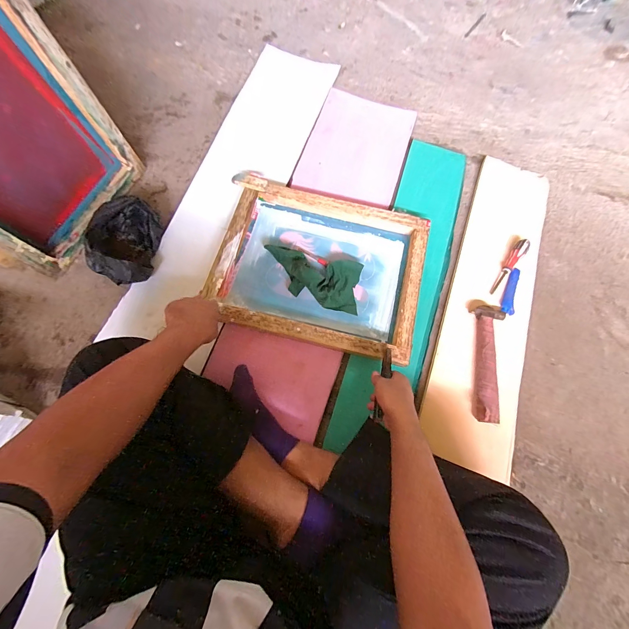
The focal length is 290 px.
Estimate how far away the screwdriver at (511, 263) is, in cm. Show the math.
Opposite edges: (529, 241), (489, 291)
Real span across the view ≈ 16.2 cm
Span in pixels = √((529 - 489)² + (291 - 241)²) = 64 px
Distance from the camera = focal length · real span / span in pixels = 290 · 16.2 / 64 = 73.4 cm
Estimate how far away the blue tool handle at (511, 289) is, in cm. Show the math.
Opposite edges: (514, 267), (507, 314)
Real span across the view ≈ 11.8 cm
Span in pixels = √((514 - 507)² + (314 - 267)²) = 48 px
Distance from the camera = focal length · real span / span in pixels = 290 · 11.8 / 48 = 71.3 cm
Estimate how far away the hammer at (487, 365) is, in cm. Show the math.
Opposite edges: (489, 306), (487, 423)
Real span across the view ≈ 26.5 cm
Span in pixels = √((489 - 487)² + (423 - 306)²) = 117 px
Distance from the camera = focal length · real span / span in pixels = 290 · 26.5 / 117 = 65.7 cm
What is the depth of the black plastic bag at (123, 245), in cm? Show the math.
Opposite edges: (123, 195), (123, 285)
Real span across the view ≈ 20.9 cm
Span in pixels = 285 - 195 = 90 px
Distance from the camera = focal length · real span / span in pixels = 290 · 20.9 / 90 = 67.3 cm
